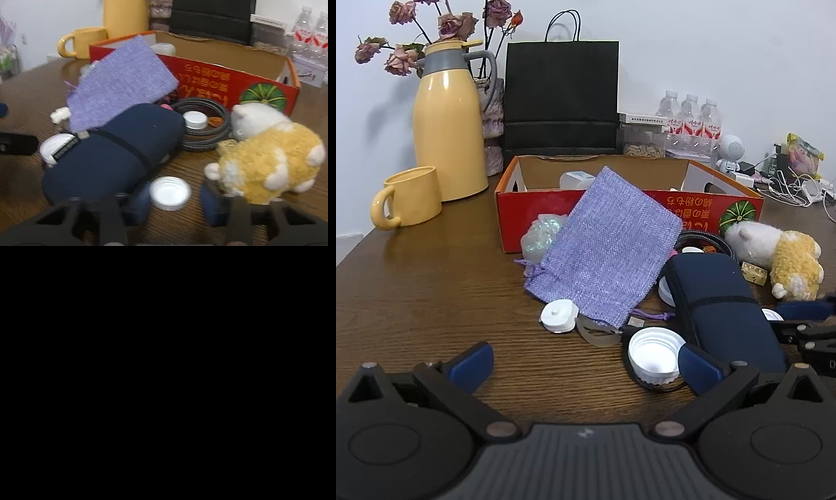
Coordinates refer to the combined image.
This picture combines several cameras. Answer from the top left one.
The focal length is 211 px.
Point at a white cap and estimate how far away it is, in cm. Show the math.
Location: (170, 193)
Edge pixels: (170, 176), (170, 211)
Size in the image = 211 - 176 = 35 px
True size ~ 2.8 cm
Depth = focal length * true size / size in the image = 211 * 2.8 / 35 = 16.9 cm
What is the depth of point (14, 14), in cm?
115.2
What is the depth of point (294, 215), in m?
0.074
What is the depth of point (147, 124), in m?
0.184
